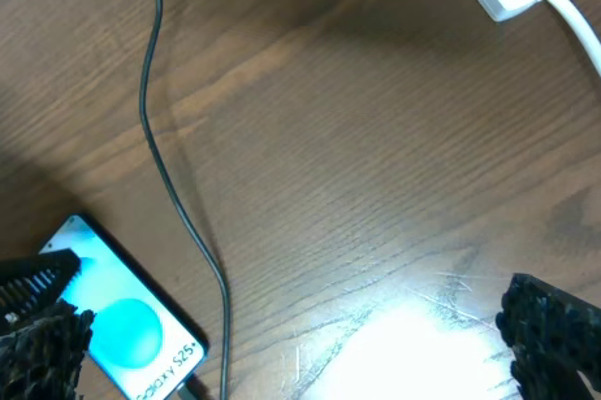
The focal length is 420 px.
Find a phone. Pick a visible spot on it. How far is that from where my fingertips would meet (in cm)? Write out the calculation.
Where the fingertips would meet: pixel (274, 329), depth ≈ 9.5 cm
Phone: pixel (147, 347), depth ≈ 32.6 cm
Ahead = object depth − fingertip depth = 32.6 − 9.5 = 23.1 cm
Right of the fingertips ≈ -9.9 cm
Down from the fingertips ≈ 9.9 cm
Total distance = √(ahead² + right² + down²) = √(23.1² + (-9.9)² + 9.9²) = 27.0 cm
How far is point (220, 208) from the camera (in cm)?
31.9
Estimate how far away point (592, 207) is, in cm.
26.4
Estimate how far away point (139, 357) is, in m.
0.327
